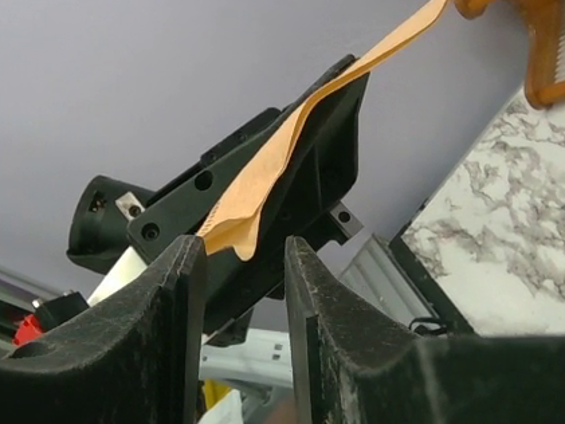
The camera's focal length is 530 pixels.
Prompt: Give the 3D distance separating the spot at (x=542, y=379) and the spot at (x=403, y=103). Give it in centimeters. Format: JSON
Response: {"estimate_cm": 71.7}

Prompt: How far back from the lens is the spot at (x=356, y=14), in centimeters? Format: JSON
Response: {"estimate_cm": 64.4}

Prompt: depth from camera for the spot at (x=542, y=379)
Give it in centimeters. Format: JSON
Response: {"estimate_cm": 3.2}

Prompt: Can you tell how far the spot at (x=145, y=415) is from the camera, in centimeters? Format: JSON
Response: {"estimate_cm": 7.7}

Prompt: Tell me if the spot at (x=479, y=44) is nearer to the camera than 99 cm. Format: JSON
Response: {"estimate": true}

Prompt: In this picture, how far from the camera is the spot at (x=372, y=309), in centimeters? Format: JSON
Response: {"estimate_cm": 9.3}

